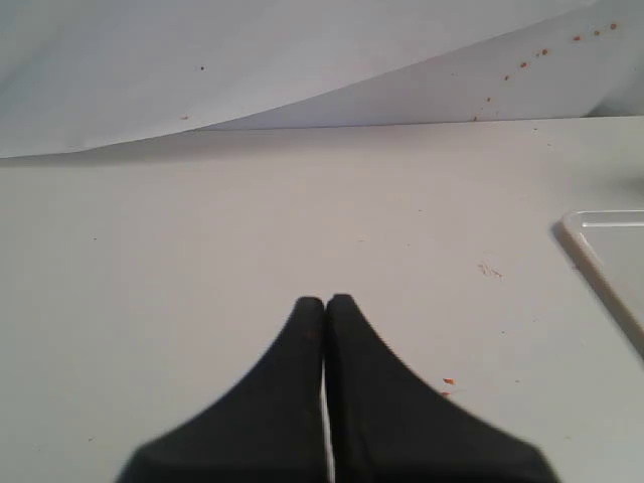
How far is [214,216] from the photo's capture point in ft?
1.645

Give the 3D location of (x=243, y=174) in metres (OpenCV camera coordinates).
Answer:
(-0.090, -0.052, 0.577)

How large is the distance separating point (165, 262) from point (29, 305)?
0.351ft

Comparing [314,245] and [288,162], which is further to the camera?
[288,162]

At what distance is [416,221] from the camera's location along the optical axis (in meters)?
0.490

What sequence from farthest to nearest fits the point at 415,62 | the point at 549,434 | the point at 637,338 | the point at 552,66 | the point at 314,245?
the point at 552,66, the point at 415,62, the point at 314,245, the point at 637,338, the point at 549,434

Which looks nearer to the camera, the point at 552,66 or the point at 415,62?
the point at 415,62

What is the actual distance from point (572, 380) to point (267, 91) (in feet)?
1.410

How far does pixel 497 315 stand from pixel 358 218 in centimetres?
16.8

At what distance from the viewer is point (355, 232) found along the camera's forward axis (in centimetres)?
47.4

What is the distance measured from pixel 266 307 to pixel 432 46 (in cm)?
36.9

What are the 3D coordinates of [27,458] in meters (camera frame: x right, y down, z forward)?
(-0.169, 0.138, 0.288)

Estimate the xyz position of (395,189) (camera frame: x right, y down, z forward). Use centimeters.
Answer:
(8.3, -3.3, 54.4)

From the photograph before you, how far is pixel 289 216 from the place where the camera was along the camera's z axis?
1.642 ft

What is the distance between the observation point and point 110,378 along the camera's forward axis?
1.098ft

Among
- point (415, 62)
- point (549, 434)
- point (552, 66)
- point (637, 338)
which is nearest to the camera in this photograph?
point (549, 434)

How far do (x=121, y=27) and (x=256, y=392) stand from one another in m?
0.543

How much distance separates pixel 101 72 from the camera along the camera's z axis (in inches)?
21.77

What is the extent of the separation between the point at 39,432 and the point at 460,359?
27.2 centimetres

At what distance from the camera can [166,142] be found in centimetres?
65.2

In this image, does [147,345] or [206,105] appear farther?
[206,105]

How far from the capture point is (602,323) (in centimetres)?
37.3

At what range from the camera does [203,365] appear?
343mm
